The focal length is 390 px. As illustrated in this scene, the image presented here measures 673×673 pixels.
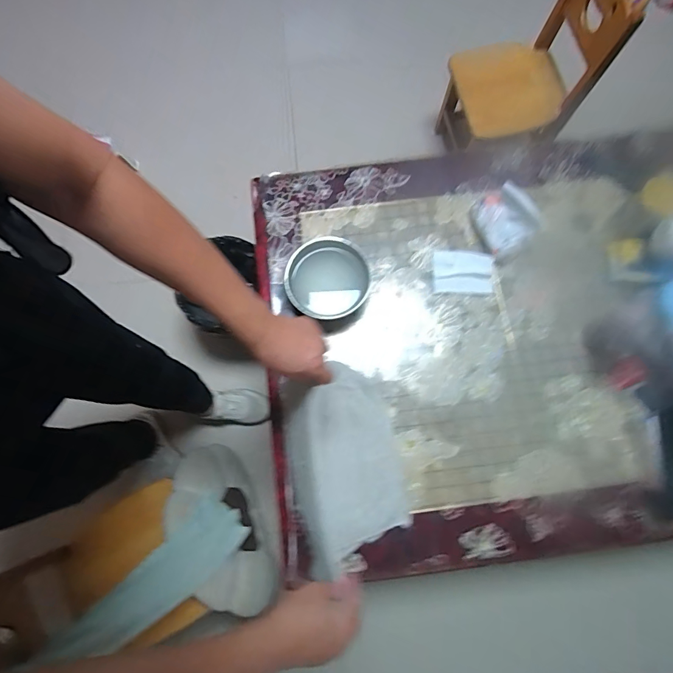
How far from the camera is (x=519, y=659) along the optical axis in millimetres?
1175

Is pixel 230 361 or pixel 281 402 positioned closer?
pixel 281 402

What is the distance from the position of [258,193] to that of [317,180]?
0.418 ft

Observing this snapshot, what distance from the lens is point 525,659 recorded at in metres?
1.173

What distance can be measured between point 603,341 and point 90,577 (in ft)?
3.724

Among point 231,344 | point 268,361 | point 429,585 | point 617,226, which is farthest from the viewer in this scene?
point 429,585

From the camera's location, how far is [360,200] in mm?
829

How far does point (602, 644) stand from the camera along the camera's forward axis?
117.9 centimetres

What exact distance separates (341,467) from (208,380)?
22.46 inches

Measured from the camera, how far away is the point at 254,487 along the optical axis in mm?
1120

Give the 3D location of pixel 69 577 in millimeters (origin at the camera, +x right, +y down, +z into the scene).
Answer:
(-549, 496, 812)

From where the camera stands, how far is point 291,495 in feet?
2.284

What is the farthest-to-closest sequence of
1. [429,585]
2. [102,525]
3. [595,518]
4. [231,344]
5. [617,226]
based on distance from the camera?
1. [429,585]
2. [231,344]
3. [102,525]
4. [617,226]
5. [595,518]

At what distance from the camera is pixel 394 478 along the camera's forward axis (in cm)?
69.9

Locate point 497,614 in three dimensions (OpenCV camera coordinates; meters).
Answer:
(0.529, 0.912, 1.297)

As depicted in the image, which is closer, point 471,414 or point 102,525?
point 471,414

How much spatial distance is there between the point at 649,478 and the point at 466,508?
1.102ft

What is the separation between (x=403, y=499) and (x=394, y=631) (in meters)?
0.855

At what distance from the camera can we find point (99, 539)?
0.882 metres

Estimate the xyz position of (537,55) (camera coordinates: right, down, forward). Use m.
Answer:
(0.596, -0.835, 1.174)

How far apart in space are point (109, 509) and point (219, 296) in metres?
0.810

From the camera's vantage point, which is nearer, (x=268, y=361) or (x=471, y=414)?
(x=268, y=361)

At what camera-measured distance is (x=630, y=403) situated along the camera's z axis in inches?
28.99
